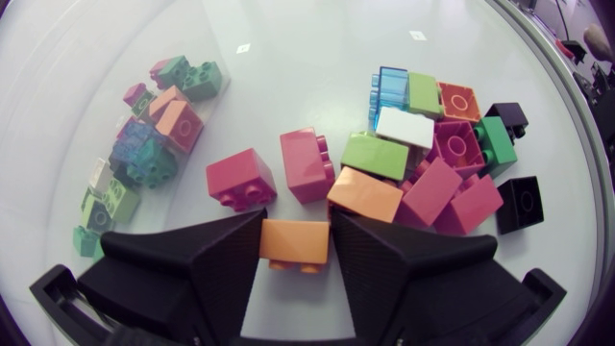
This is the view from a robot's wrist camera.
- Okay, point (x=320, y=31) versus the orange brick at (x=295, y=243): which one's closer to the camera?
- The orange brick at (x=295, y=243)
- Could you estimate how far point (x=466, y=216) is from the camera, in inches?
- 3.0 inches
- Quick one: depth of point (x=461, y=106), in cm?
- 11.6 centimetres
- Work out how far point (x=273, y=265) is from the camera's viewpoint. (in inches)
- 3.8 inches
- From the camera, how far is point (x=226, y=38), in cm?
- 24.7 centimetres
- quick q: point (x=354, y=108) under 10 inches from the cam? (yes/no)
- Yes
